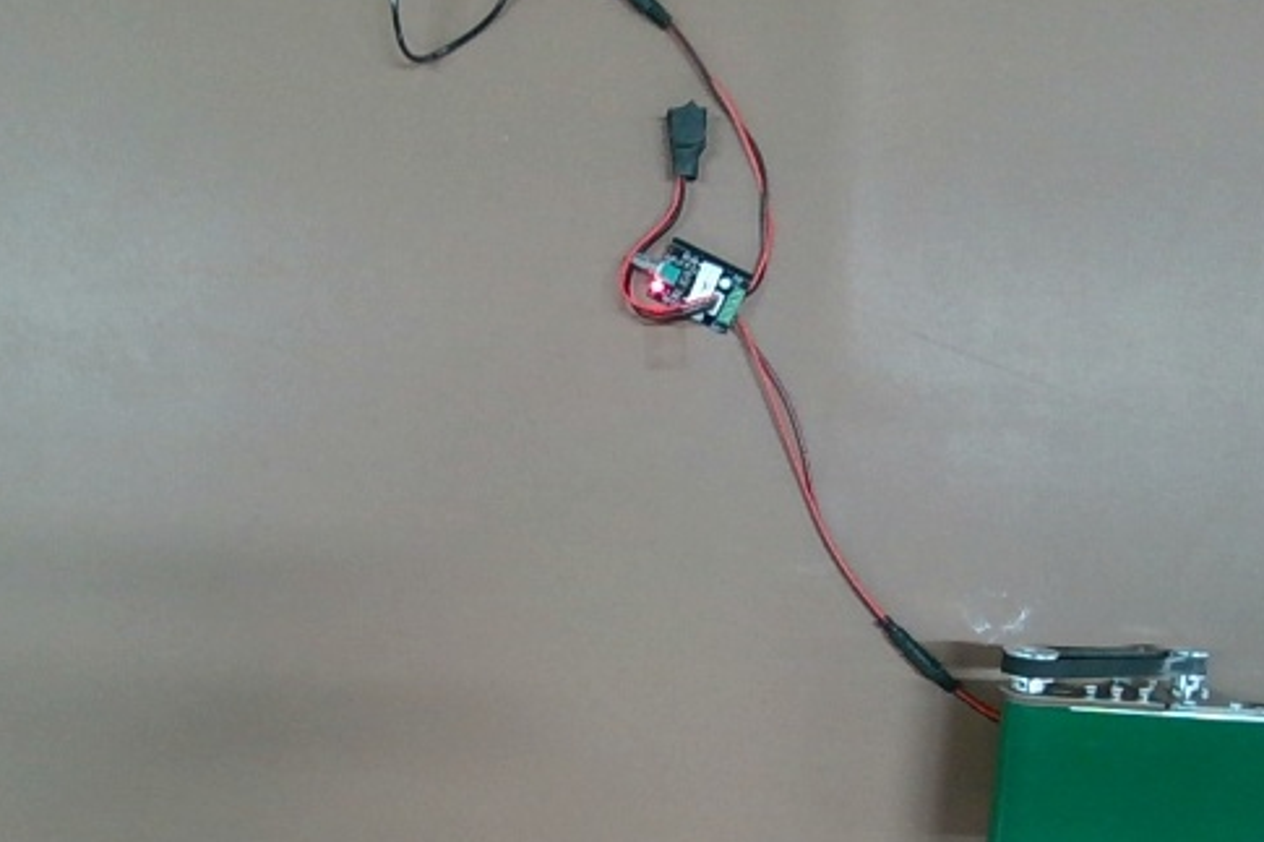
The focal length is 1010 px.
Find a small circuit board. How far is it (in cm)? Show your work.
Pixel: (691, 275)
Opposite edges: (658, 265), (739, 306)
Size in the image = √((739 - 658)² + (306 - 265)²) = 91 px
Real size ≈ 5.0 cm
Depth = focal length · real size / size in the image = 1010 · 5.0 / 91 = 55.5 cm
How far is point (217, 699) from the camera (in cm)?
59.2
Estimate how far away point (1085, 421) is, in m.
0.571
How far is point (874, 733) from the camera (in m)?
0.597
